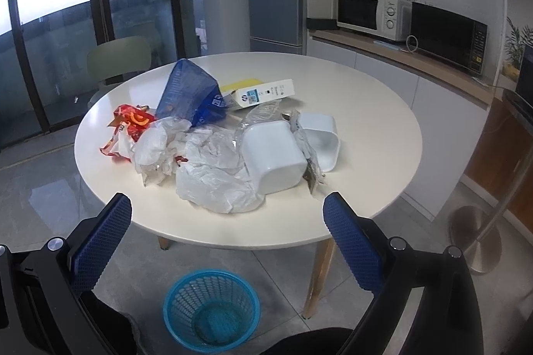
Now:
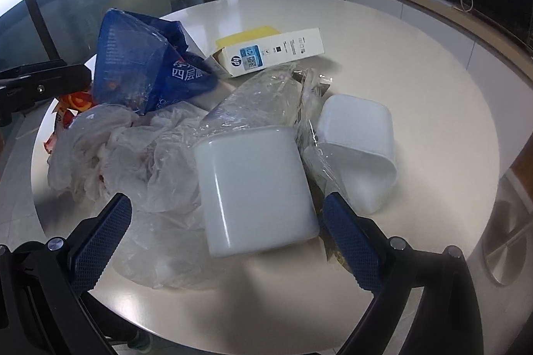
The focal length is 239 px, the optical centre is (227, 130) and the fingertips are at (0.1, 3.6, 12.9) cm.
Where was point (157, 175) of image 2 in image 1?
[216, 153]
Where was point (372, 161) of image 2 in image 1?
[326, 142]
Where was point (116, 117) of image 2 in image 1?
[180, 125]
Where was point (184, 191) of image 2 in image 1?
[233, 161]
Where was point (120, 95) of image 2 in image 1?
[174, 114]
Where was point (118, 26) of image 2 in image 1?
[184, 70]
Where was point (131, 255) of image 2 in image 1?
[207, 190]
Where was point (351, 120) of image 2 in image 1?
[313, 121]
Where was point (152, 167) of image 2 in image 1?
[212, 150]
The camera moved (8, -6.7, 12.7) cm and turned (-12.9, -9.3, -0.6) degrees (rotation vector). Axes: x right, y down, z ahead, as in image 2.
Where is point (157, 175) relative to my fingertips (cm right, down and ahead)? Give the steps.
In image 1: (216, 153)
Lens distortion: small
With the camera's turn undone = (216, 153) rotated by (12.9, 9.3, 0.6) degrees = (255, 99)
Shift in x = 255 - 157 = 98 px
Pixels from centre = 255 - 227 = 28 px
Depth = (focal length × move right - pixels from centre × move ahead) / shift = (239 × 8 - 28 × 12.7) / 98 = (1912 - 355.6) / 98 = 1556.4 / 98 = 15.9 cm
Right of the camera ≈ -4.9 cm
Down from the camera ≈ 3.1 cm
From the fingertips = (right, down, depth) - fingertips = (-4.9, 3.1, 15.9) - (0.1, 3.6, 12.9) = (-5.0, -0.5, 3.0) cm
Is that point where the fingertips would close? no
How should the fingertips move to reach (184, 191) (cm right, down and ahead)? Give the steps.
In image 1: (233, 161)
Lens distortion: small
With the camera's turn undone = (233, 161) rotated by (12.9, 9.3, 0.6) degrees = (272, 107)
Shift in x = 272 - 184 = 88 px
Pixels from centre = 272 - 227 = 45 px
Depth = (focal length × move right - pixels from centre × move ahead) / shift = (239 × 8 - 45 × 12.7) / 88 = (1912 - 571.5) / 88 = 1340.5 / 88 = 15.2 cm
Right of the camera ≈ -2.9 cm
Down from the camera ≈ 4.0 cm
From the fingertips = (right, down, depth) - fingertips = (-2.9, 4.0, 15.2) - (0.1, 3.6, 12.9) = (-3.0, 0.4, 2.3) cm
Is that point where the fingertips would close? no
